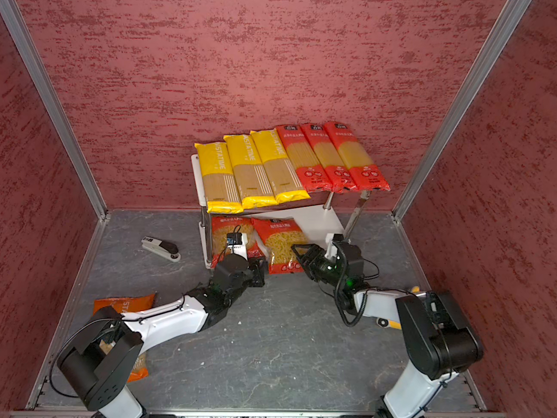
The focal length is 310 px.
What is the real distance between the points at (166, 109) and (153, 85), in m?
0.075
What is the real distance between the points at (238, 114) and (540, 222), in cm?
79.4
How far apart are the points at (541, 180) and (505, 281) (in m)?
0.252
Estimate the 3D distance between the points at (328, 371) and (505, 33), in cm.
96.7
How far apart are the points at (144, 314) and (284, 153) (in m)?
0.572
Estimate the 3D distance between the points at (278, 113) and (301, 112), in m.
0.070
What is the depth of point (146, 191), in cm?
119.2
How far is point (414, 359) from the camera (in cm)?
52.3
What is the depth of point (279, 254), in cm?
98.2
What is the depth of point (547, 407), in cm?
67.4
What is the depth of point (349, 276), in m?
0.759
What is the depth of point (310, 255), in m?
0.855
